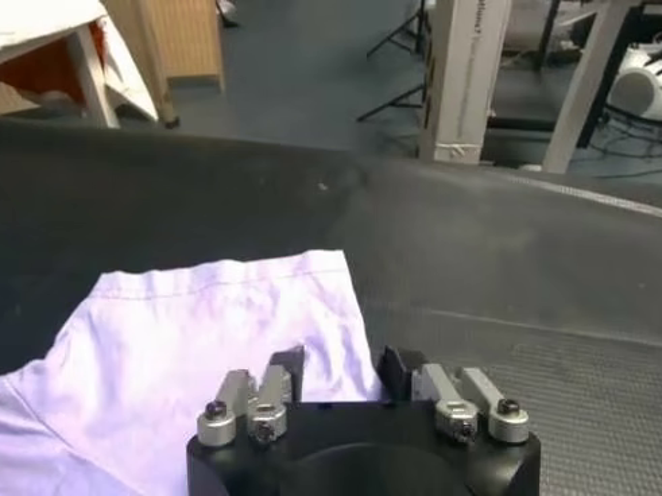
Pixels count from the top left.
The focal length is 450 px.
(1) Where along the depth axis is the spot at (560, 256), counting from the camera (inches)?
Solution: Estimated at 11.2 inches.
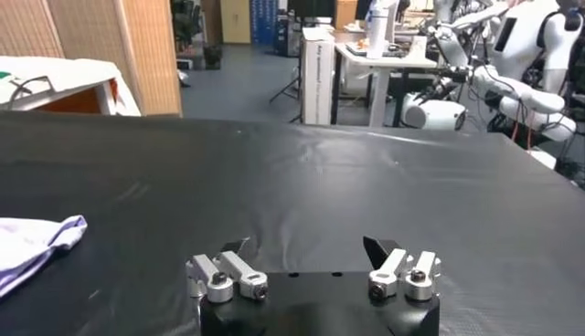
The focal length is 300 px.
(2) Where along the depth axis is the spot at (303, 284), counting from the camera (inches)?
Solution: Estimated at 6.1 inches.
